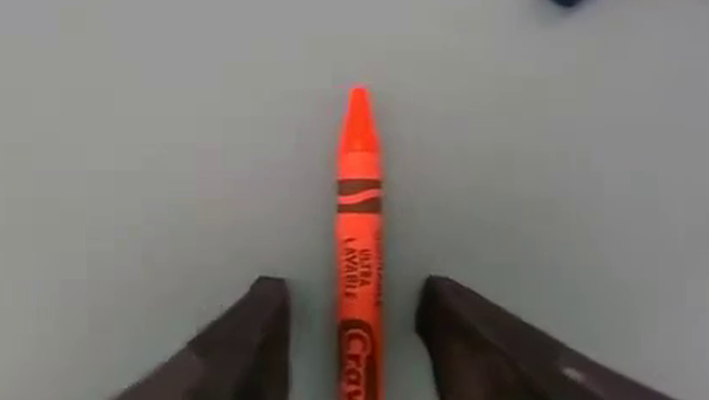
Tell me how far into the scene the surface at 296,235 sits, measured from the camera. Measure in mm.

114 mm

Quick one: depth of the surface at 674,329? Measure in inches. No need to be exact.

5 in

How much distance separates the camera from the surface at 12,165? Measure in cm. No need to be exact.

11 cm

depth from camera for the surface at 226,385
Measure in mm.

63 mm

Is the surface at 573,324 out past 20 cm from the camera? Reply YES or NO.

NO

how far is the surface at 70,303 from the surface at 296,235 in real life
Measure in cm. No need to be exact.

5 cm

